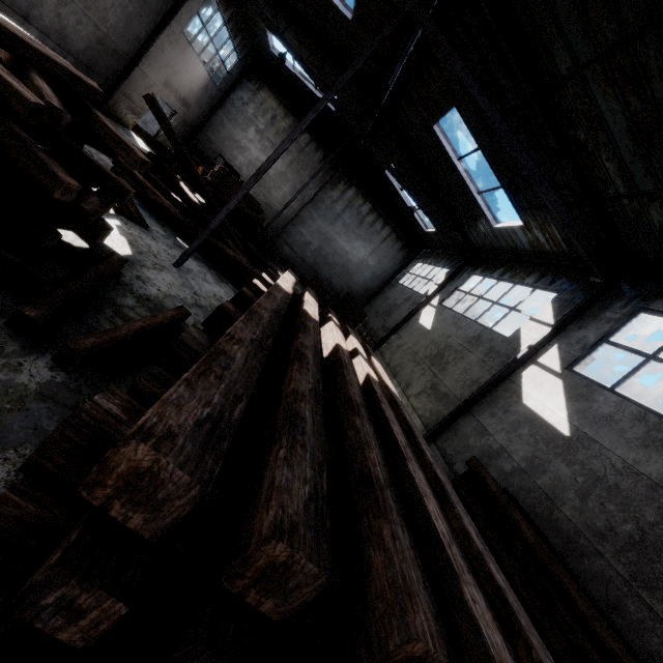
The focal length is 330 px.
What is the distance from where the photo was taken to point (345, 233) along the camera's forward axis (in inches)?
916

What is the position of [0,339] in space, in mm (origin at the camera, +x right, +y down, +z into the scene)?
(-3044, 71, 3049)

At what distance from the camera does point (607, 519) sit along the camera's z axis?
5.22 m

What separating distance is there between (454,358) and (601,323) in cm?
428

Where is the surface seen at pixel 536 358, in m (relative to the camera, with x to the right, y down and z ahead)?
(5.35, 0.72, 8.67)

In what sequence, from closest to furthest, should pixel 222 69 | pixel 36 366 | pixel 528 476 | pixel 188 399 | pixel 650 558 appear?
pixel 188 399
pixel 36 366
pixel 650 558
pixel 528 476
pixel 222 69

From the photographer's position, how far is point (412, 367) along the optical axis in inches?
516

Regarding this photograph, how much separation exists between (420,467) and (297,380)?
4.49 feet

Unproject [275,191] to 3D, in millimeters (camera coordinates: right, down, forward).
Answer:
(-3789, -9421, 22250)

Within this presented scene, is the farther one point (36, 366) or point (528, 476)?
point (528, 476)

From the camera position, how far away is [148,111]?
59.5 feet

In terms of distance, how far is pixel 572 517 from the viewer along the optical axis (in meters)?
5.59

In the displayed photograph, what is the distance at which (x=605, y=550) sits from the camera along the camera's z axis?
16.3 ft

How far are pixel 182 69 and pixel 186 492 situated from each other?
21030mm

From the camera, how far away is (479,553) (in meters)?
2.19

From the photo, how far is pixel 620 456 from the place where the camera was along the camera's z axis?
5.71 m

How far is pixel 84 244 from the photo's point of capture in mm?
5344

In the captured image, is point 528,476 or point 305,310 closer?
point 305,310

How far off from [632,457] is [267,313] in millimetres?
6699

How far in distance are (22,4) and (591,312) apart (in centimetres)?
1718

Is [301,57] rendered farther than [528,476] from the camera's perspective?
Yes

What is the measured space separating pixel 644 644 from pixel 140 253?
32.3 feet

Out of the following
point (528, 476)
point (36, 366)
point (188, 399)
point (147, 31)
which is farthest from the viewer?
point (147, 31)
